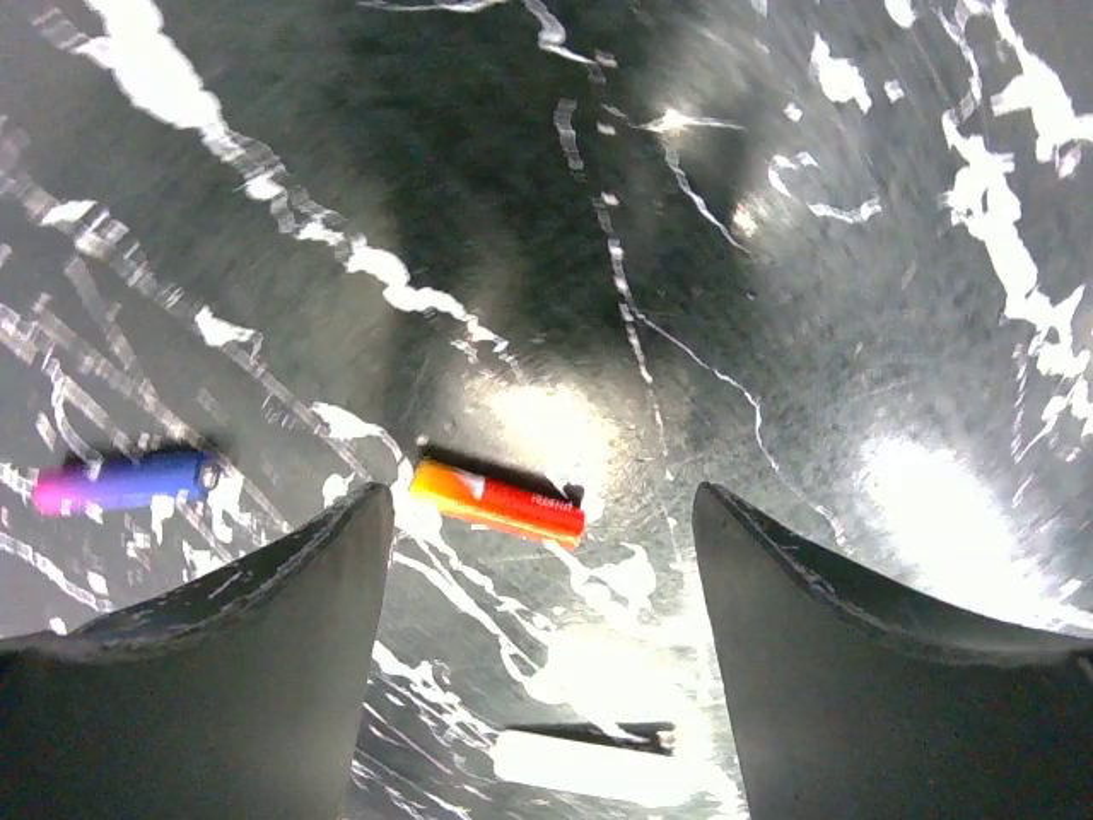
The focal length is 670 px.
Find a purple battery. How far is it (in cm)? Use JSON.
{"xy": [180, 474], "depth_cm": 15.8}
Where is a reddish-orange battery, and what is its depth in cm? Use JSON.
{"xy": [468, 496], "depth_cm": 16.0}
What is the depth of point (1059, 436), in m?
0.156
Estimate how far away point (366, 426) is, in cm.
16.0
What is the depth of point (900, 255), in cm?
13.5
